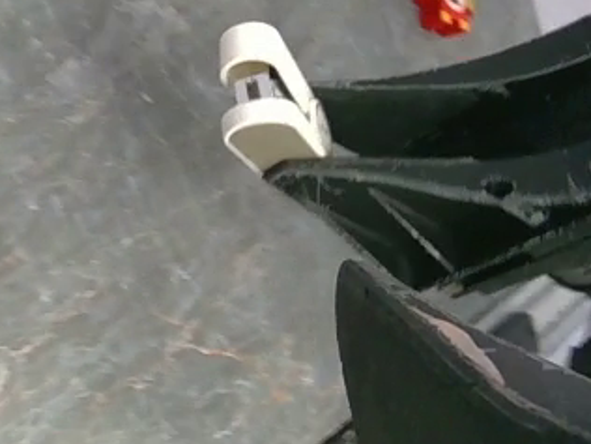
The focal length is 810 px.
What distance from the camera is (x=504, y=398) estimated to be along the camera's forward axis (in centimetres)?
9.2

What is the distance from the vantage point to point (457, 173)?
0.299 m

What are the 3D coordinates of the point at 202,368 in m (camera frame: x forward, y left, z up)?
(0.434, 0.051, -0.077)

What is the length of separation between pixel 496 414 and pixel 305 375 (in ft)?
1.347

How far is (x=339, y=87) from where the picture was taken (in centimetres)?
32.3

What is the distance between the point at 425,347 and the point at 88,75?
32.0 centimetres

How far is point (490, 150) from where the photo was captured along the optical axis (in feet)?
1.115

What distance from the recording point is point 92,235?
38.7 centimetres

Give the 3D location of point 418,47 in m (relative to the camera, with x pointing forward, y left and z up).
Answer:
(0.616, -0.086, 0.128)

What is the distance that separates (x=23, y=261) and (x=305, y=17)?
258 millimetres

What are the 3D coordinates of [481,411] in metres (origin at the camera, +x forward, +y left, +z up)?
(0.093, -0.019, -0.020)

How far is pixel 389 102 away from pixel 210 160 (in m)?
0.148

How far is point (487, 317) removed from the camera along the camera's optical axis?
631 mm

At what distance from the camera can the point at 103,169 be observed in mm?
395

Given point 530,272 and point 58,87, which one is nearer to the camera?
point 530,272

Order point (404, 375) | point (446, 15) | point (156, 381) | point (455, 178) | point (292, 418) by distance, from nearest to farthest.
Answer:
point (404, 375)
point (455, 178)
point (156, 381)
point (292, 418)
point (446, 15)

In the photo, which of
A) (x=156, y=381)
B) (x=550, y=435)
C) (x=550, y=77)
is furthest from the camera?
(x=156, y=381)

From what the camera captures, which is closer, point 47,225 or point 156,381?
point 47,225

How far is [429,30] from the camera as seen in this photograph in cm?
62.3

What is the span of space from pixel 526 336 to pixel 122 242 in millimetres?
342

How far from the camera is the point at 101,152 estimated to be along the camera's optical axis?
0.395 m

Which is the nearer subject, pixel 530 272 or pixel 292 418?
pixel 530 272

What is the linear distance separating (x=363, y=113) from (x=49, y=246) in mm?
156
